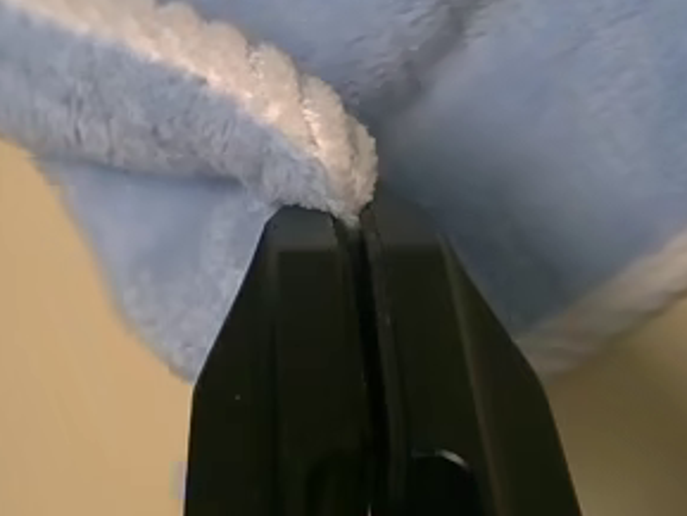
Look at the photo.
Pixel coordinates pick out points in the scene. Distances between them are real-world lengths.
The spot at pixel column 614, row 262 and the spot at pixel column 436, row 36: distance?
56 mm
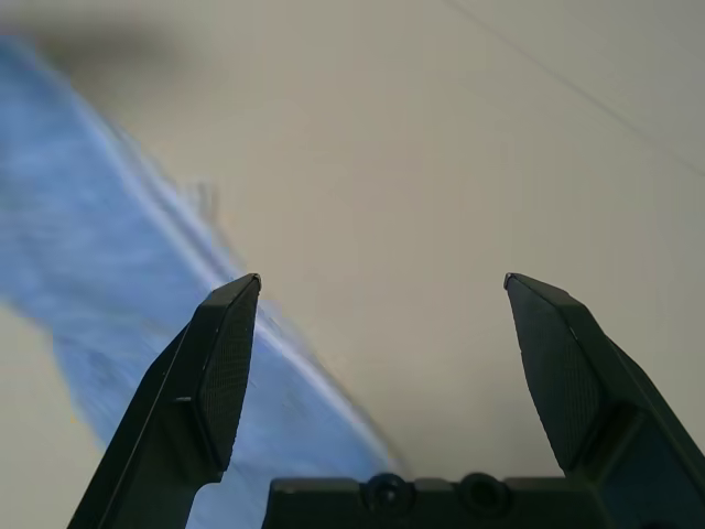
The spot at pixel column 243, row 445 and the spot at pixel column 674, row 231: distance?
314 mm
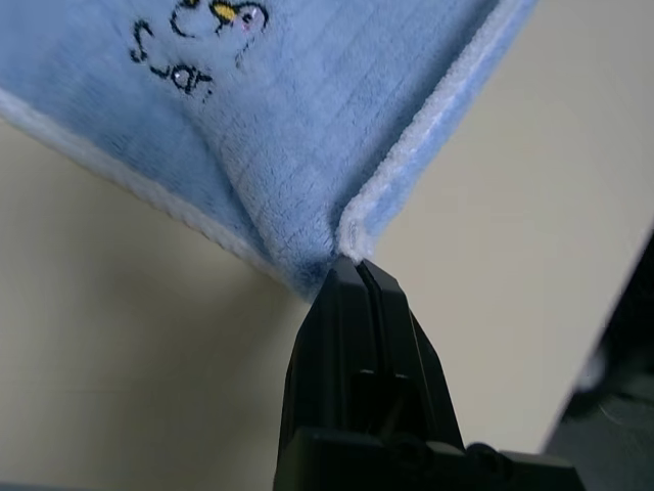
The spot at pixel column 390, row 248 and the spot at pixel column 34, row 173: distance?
131 mm
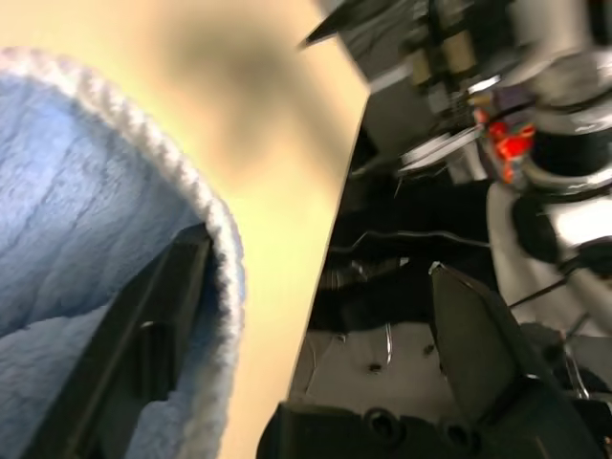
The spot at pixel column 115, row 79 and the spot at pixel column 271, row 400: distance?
244 mm
